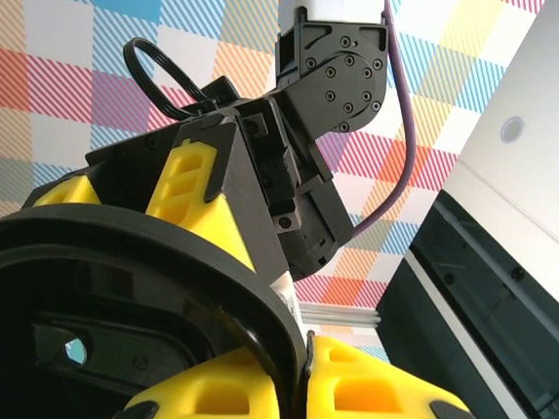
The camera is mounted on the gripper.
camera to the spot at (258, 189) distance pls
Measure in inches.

Close to 5.3 in.

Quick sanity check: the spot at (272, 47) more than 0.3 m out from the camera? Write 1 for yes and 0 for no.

1

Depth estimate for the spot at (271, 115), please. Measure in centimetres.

15.9 cm from the camera.

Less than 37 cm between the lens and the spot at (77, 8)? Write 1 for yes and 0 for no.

0

